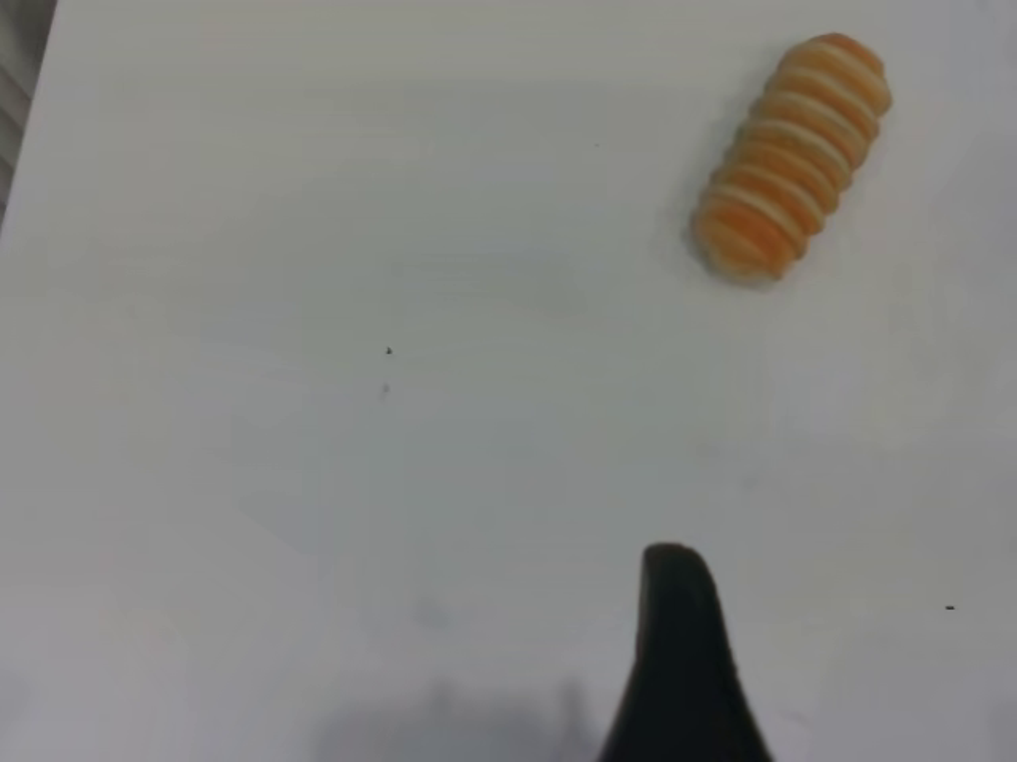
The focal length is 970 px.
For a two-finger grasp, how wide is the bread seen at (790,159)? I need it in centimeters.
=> Roughly 6.2 centimeters.
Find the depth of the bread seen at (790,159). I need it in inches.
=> Roughly 19.2 inches.
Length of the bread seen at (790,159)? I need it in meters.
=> Roughly 0.143 meters.
